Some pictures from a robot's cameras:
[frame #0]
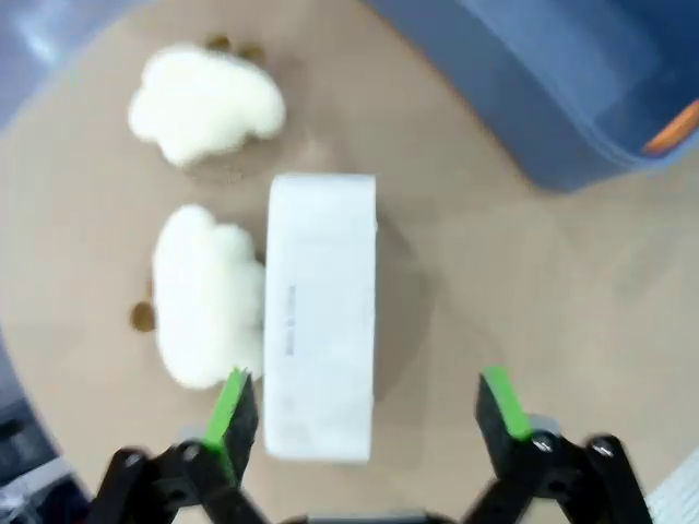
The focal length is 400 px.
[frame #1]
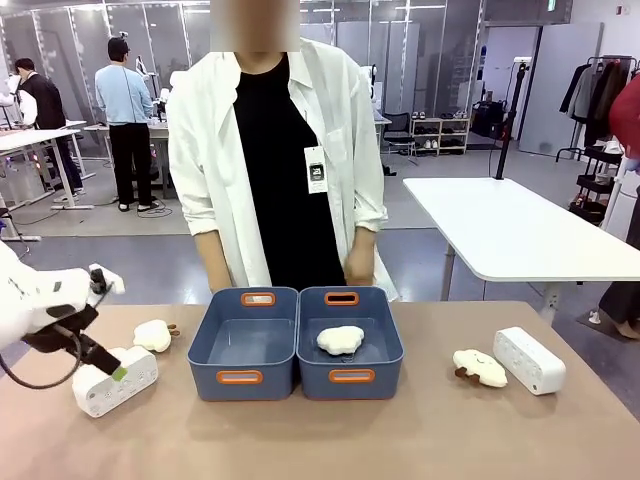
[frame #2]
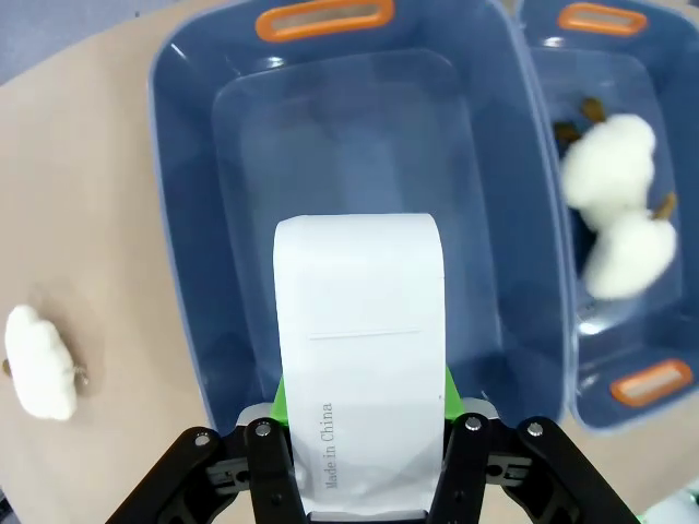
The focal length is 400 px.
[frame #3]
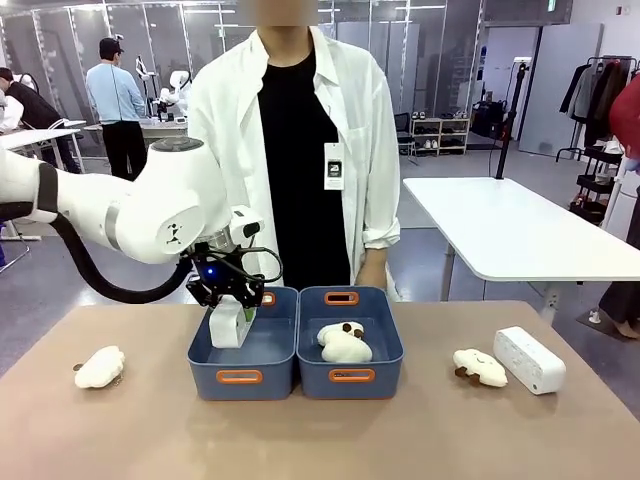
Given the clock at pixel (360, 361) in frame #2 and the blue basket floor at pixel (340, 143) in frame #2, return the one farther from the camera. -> The blue basket floor.
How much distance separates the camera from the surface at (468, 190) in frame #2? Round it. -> 0.27 meters.
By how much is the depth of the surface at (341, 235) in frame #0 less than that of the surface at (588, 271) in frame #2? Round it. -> 0.08 meters.
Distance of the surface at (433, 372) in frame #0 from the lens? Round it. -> 0.23 meters.
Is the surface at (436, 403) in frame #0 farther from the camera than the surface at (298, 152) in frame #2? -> No.
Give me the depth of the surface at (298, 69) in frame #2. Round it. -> 0.26 meters.
